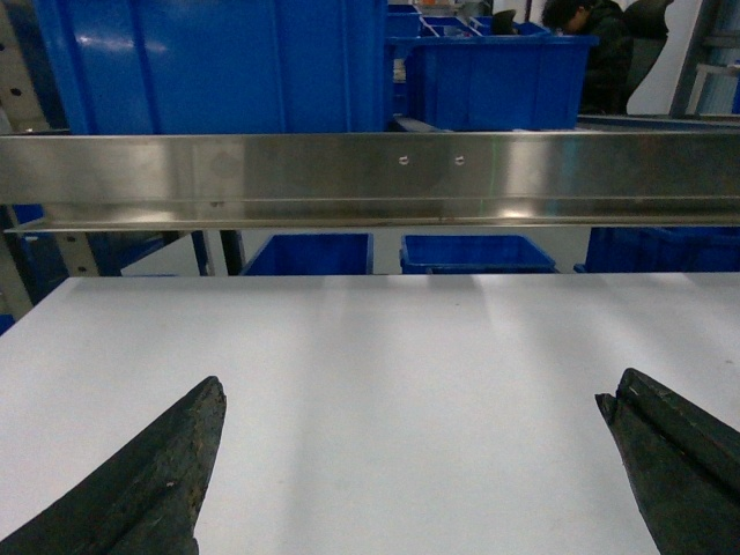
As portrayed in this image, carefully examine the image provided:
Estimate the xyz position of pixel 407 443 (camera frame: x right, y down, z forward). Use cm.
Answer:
(1.9, 12.0, 36.2)

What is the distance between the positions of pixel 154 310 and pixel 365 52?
0.358 metres

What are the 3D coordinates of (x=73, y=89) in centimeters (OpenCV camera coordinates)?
(-30.3, -19.6, 45.3)

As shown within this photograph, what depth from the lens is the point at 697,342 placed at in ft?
1.540

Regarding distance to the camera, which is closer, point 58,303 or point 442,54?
point 58,303

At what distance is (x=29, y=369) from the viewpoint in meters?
0.437

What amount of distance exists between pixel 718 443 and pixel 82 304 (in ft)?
2.000

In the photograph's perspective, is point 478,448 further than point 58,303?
No

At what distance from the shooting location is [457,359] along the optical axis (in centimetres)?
44.9

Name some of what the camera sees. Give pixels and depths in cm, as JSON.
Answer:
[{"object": "large blue bin", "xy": [219, 64], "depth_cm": 44.7}]

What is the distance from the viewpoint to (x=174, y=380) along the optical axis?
16.67 inches

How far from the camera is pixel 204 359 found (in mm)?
450

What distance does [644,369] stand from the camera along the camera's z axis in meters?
0.434

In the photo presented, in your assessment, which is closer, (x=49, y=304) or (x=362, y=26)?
(x=362, y=26)

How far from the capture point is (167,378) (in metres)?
0.425

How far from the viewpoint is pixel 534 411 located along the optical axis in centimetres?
39.1

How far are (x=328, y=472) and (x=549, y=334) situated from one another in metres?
0.270

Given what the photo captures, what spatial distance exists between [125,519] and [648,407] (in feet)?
0.305
